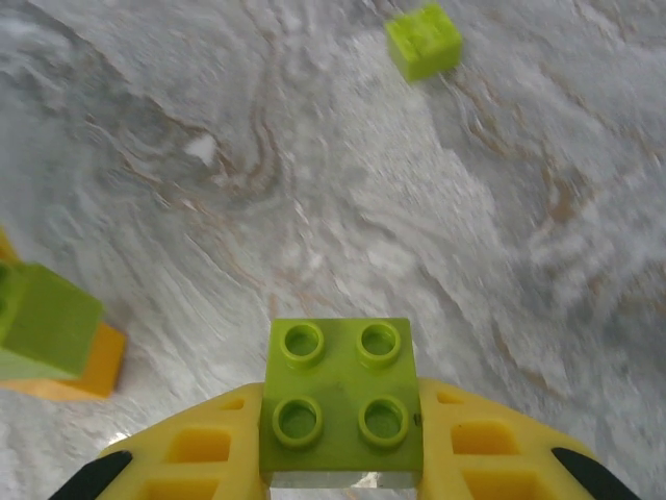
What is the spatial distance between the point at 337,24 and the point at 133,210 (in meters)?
0.172

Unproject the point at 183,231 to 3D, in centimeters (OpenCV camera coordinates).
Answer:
(-8.4, -1.0, 22.6)

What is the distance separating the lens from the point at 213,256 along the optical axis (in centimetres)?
21.7

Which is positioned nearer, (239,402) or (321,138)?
(239,402)

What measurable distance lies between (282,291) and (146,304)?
7.5 centimetres

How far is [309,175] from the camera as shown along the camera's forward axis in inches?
8.79

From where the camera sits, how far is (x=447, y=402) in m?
0.080

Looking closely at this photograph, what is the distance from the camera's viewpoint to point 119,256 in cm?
22.8

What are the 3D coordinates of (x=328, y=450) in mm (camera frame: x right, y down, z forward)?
(-1, 36, 73)

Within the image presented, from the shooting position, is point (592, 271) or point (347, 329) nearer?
point (347, 329)

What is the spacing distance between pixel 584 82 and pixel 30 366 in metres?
0.282

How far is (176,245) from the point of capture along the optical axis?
0.224 m

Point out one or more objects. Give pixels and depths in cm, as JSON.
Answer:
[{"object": "orange brick", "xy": [102, 365], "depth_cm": 19.2}]

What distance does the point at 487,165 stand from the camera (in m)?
0.205

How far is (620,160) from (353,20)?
6.91 inches

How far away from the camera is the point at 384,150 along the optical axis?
21.9 centimetres

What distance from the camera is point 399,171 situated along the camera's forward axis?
0.700ft

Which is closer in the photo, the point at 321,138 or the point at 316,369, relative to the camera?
the point at 316,369
